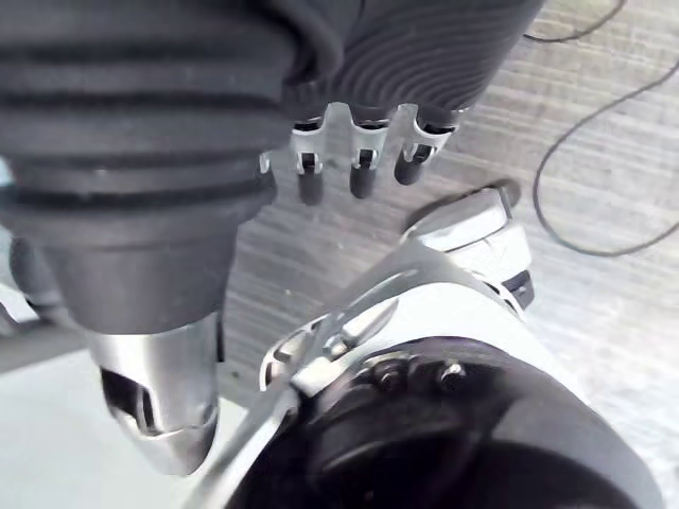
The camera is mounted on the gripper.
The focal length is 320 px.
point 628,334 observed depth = 51 centimetres
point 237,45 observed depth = 5 centimetres
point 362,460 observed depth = 9 centimetres
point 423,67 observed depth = 8 centimetres
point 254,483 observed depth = 9 centimetres
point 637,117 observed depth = 48 centimetres
